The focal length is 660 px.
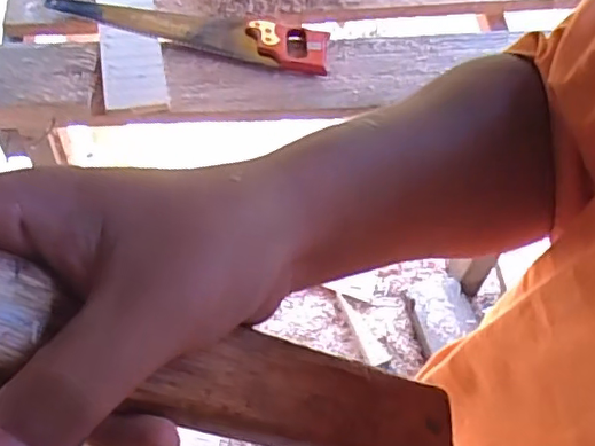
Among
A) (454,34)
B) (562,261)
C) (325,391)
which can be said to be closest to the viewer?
(325,391)

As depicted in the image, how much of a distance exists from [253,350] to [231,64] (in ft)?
2.742

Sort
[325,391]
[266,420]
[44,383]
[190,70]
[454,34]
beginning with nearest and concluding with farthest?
[44,383], [266,420], [325,391], [190,70], [454,34]

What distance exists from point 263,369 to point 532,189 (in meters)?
0.166

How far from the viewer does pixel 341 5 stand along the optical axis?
112.0 cm

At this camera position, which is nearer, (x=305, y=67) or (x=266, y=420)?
(x=266, y=420)

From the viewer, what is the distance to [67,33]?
1101mm

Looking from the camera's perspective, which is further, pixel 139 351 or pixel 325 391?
pixel 325 391

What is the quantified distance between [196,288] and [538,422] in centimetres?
16.3

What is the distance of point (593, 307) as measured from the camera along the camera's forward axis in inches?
9.74

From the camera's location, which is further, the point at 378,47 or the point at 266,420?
the point at 378,47

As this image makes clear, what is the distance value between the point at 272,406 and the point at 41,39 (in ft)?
3.456

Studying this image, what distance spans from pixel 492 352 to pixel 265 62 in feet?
2.574

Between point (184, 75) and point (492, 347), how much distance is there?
784 millimetres

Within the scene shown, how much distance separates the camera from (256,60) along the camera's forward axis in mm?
1020

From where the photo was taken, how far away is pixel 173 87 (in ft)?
3.249

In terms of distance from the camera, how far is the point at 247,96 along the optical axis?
1001 millimetres

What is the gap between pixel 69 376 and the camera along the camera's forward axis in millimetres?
156

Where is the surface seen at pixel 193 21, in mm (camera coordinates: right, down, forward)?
(-172, -332, 1073)

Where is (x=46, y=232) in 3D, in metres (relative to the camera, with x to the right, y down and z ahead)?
(-0.071, 0.003, 0.181)

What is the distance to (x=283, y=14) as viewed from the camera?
1.098 meters

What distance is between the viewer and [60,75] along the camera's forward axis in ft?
3.235

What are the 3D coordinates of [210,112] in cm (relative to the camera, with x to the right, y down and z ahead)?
(-13.4, -16.8, 100.1)
